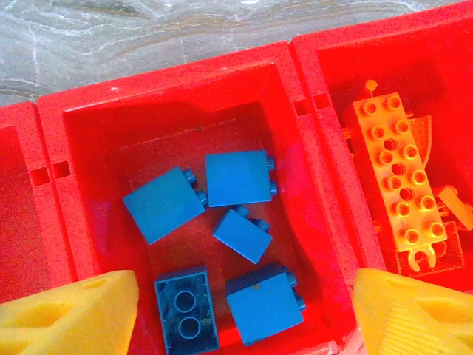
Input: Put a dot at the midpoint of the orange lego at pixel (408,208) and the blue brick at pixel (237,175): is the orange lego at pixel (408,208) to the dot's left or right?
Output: Right.
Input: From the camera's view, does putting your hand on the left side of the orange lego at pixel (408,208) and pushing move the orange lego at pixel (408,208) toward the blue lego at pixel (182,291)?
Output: No.
